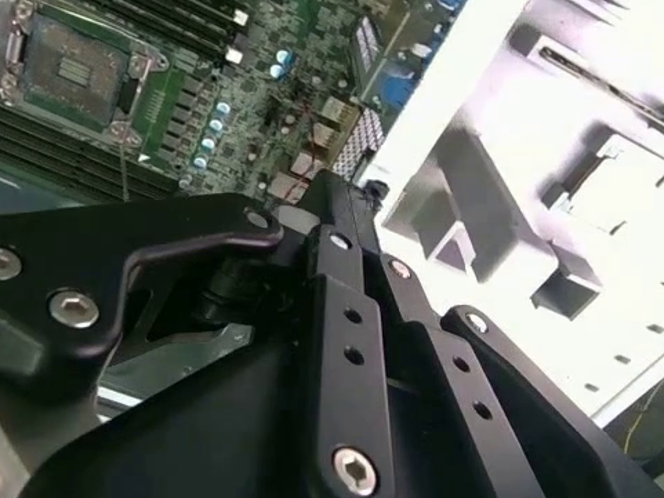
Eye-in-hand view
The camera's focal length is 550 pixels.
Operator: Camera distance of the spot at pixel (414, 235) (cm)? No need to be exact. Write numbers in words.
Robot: forty-one centimetres
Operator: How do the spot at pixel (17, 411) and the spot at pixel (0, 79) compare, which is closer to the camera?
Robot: the spot at pixel (17, 411)
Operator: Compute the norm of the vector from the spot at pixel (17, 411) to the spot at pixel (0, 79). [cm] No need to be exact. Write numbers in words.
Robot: thirty-three centimetres
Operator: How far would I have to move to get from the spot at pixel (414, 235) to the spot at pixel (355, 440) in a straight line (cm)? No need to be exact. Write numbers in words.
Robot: thirty-five centimetres
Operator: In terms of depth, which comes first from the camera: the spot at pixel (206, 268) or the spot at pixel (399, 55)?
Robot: the spot at pixel (206, 268)
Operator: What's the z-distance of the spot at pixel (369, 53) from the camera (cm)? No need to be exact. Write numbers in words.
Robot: twenty-five centimetres
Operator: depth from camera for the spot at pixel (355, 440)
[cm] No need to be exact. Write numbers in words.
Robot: seven centimetres
